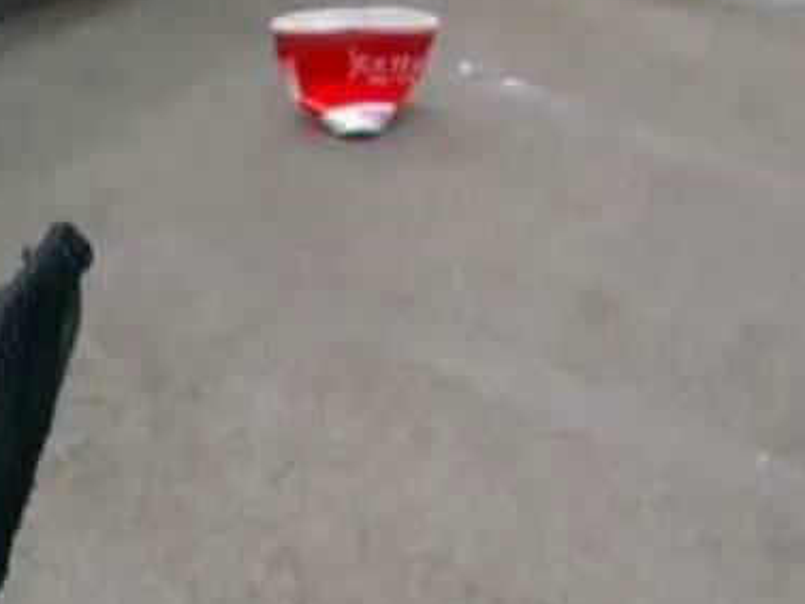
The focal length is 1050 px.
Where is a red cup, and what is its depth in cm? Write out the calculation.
Position in the image: (353, 65)
Edge pixels: (285, 71), (423, 71)
Size in pixels = 423 - 285 = 138 px
Physical size ~ 13.6 cm
Distance from the camera = focal length * physical size / size in pixels = 1050 * 13.6 / 138 = 103.5 cm
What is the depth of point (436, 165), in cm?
98.7
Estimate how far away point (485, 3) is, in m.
1.32
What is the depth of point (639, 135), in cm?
106.1
